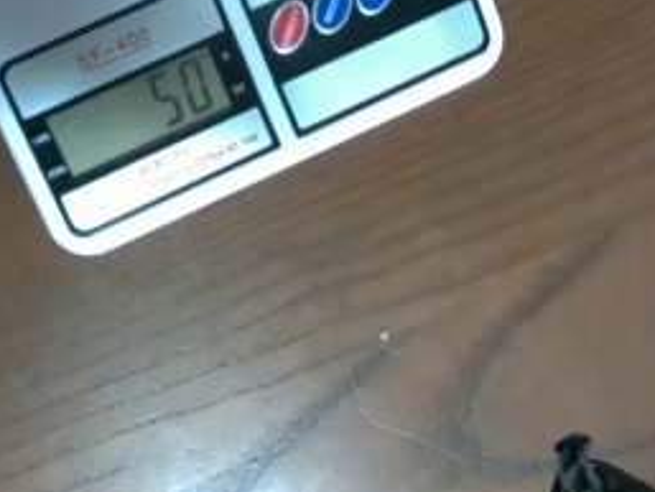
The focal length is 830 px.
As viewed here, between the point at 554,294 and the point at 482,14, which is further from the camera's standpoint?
the point at 554,294

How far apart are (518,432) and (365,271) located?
0.07 meters

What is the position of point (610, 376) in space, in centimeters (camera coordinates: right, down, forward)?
(9.1, 4.3, 29.8)

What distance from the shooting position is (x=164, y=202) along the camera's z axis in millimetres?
240

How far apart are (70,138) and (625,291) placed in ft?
0.62

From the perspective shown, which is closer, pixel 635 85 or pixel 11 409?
pixel 11 409

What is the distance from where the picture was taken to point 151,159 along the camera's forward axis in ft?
0.78

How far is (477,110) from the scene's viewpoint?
282mm

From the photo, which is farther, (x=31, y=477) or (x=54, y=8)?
(x=31, y=477)

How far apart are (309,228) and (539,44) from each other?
0.10 meters

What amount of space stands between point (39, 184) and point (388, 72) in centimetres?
11.0

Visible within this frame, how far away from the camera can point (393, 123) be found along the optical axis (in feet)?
0.90

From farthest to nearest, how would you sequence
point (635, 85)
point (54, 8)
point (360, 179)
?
point (635, 85)
point (360, 179)
point (54, 8)

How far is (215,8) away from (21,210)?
0.08 m

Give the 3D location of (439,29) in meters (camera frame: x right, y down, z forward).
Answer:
(0.033, -0.066, 0.259)

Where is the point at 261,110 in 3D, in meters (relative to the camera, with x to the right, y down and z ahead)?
(-0.020, -0.040, 0.245)

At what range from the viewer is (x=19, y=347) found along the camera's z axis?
245mm

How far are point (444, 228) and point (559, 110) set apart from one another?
55 mm

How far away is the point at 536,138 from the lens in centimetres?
28.8

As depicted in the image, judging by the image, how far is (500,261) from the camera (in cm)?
28.6

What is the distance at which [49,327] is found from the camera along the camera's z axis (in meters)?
0.25

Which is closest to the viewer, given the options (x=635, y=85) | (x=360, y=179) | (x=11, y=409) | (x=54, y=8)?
(x=54, y=8)

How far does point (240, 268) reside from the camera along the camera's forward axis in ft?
0.86
